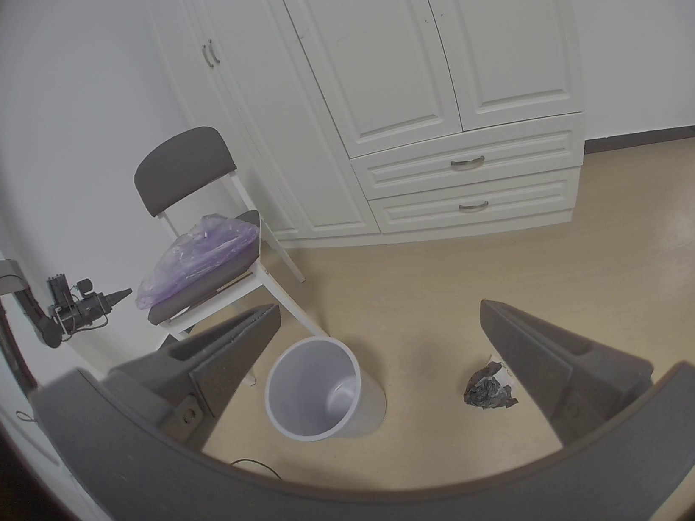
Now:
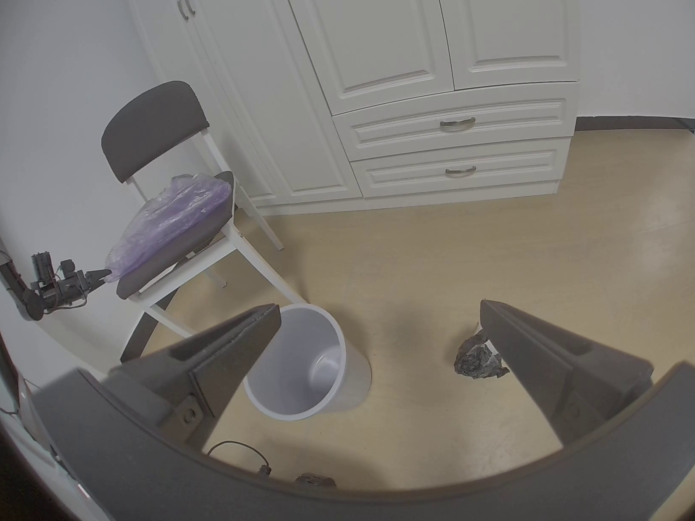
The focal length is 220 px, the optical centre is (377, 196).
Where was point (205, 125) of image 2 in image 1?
[233, 168]
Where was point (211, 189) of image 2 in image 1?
[240, 231]
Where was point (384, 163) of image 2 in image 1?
[399, 201]
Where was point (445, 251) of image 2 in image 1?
[460, 285]
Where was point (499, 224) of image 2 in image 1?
[513, 256]
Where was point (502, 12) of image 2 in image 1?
[503, 53]
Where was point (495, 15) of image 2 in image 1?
[497, 56]
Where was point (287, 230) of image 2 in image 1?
[308, 263]
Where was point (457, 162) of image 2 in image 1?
[470, 198]
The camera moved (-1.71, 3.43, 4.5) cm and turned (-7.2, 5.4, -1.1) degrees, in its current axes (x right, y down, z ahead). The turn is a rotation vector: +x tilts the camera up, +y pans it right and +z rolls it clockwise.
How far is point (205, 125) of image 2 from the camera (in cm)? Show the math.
In image 1: (233, 168)
Lens distortion: too large to triangulate
Estimated depth ≈ 58.4 cm
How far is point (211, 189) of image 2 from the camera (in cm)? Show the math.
In image 1: (240, 231)
Lens distortion: too large to triangulate
Estimated depth ≈ 40.6 cm
